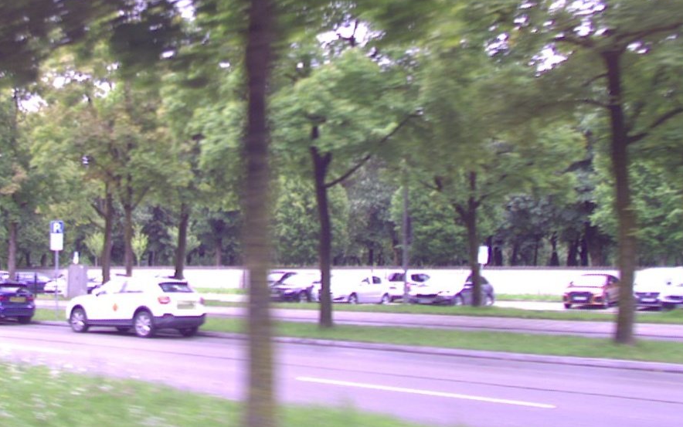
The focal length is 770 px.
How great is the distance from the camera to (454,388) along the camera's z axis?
1042 cm

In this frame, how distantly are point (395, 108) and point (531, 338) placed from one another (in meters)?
5.73

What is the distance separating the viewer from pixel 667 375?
520 inches

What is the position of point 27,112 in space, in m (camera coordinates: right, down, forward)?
(-12.35, -3.93, 29.14)

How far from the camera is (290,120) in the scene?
16516 millimetres

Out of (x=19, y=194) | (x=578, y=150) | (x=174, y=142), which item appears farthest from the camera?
(x=19, y=194)

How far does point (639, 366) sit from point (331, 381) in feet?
21.2

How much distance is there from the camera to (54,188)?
1087 inches

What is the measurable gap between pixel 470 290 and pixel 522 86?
1046 cm

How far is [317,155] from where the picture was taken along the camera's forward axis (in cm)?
2008

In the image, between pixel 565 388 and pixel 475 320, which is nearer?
pixel 565 388

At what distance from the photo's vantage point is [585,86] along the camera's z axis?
16.3 meters

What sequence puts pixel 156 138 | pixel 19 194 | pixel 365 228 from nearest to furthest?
pixel 156 138
pixel 19 194
pixel 365 228

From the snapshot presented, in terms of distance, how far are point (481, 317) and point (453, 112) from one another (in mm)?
7469

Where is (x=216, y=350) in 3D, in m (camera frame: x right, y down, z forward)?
(-2.57, 2.74, 15.50)

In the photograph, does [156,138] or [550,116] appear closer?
[550,116]

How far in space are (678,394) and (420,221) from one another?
3904cm

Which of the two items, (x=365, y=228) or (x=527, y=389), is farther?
(x=365, y=228)

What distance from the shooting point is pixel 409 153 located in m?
22.2

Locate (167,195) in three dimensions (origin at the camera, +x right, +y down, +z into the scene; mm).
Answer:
(-6798, -690, 29405)

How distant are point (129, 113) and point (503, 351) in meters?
13.3

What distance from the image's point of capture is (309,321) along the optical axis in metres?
23.2

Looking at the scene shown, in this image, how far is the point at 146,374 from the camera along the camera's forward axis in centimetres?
1085
